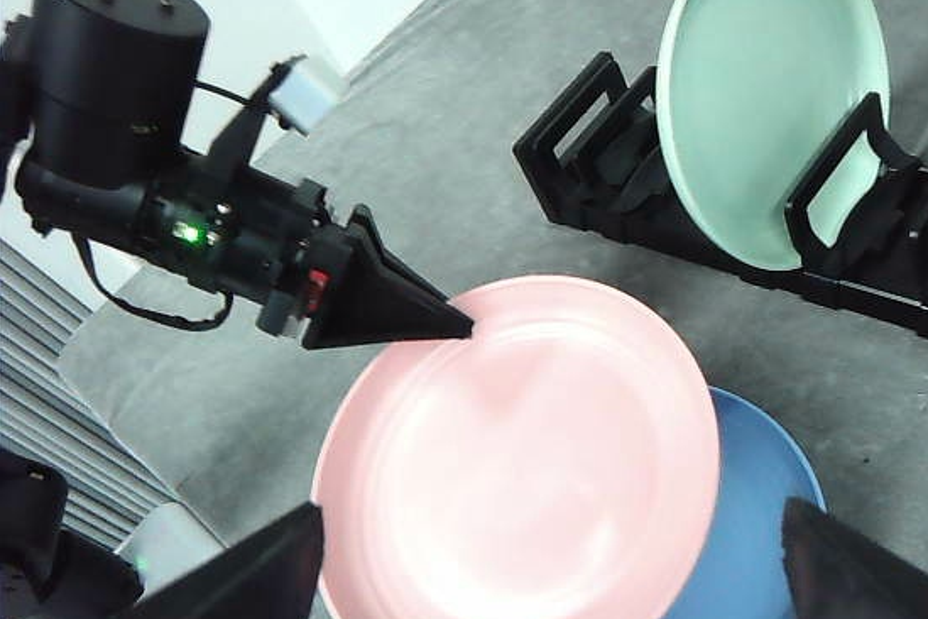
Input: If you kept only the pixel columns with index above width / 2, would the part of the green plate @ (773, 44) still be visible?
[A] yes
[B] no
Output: A
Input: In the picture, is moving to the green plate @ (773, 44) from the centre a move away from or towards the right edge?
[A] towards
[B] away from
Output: A
